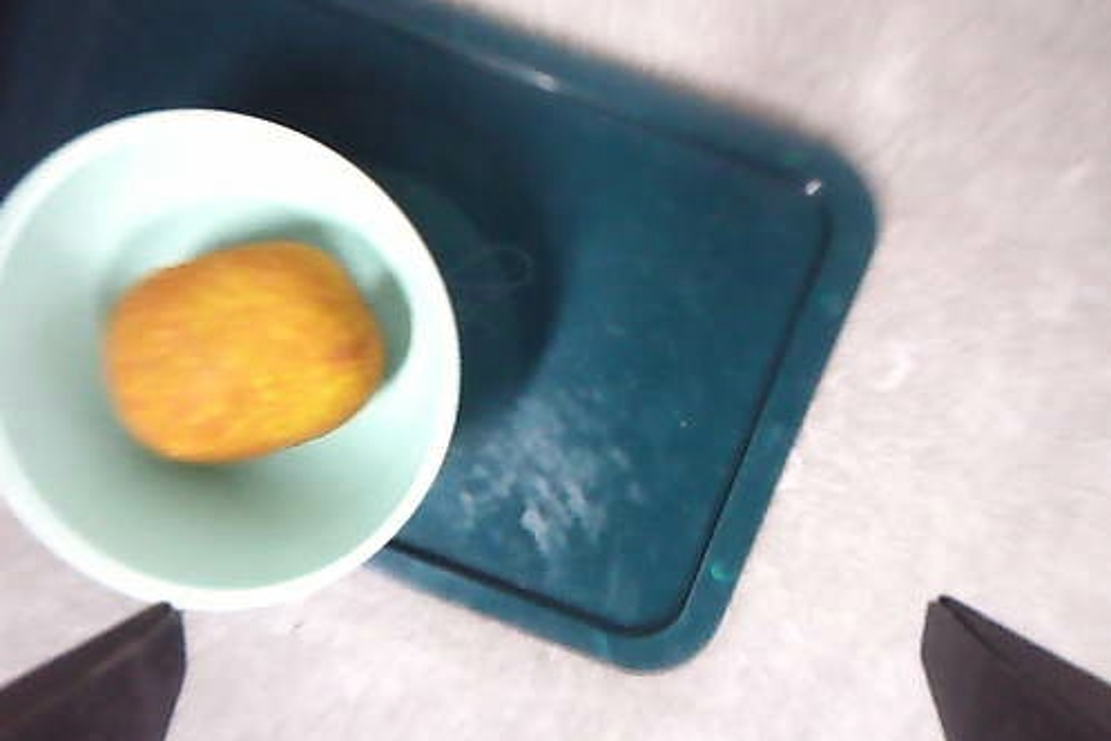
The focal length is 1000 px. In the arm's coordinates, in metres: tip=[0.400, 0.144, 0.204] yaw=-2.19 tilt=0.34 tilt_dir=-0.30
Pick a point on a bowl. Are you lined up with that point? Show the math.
Bowl: pixel (146, 193)
Spot straight below the gripper: (618, 463)
Offset right in the image: about -0.123 m
Offset up in the image: about 0.072 m
Image right, in the arm's axes = (cos(yaw), sin(yaw)) = (cos(-2.19), sin(-2.19)) = (-0.580, -0.814)
Image up, in the arm's axes = (-sin(yaw), cos(yaw)) = (0.814, -0.580)
Move = offset right * image right + offset up * image up = -0.123 * (-0.580, -0.814) + 0.072 * (0.814, -0.580) = (0.130, 0.058) m
Target = tip + move = (0.400, 0.144) + (0.130, 0.058) = (0.530, 0.202) m
Length of the move = sqrt(0.130^2 + 0.058^2) = 0.142 m
Lined up (within 0.02 m)? 0.142 >= 0.02, so no
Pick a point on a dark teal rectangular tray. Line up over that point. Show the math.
Dark teal rectangular tray: pixel (652, 257)
Spot straight below the gripper: (618, 463)
Offset right in the image: about 0.009 m
Offset up in the image: about 0.060 m
Image right, in the arm's axes = (cos(yaw), sin(yaw)) = (cos(-2.19), sin(-2.19)) = (-0.580, -0.814)
Image up, in the arm's axes = (-sin(yaw), cos(yaw)) = (0.814, -0.580)
Move = offset right * image right + offset up * image up = 0.009 * (-0.580, -0.814) + 0.060 * (0.814, -0.580) = (0.044, -0.042) m
Target = tip + move = (0.400, 0.144) + (0.044, -0.042) = (0.444, 0.102) m
Length of the move = sqrt(0.044^2 + (-0.042)^2) = 0.061 m
Lined up before moving (within 0.02 m)? 0.061 >= 0.02, so no
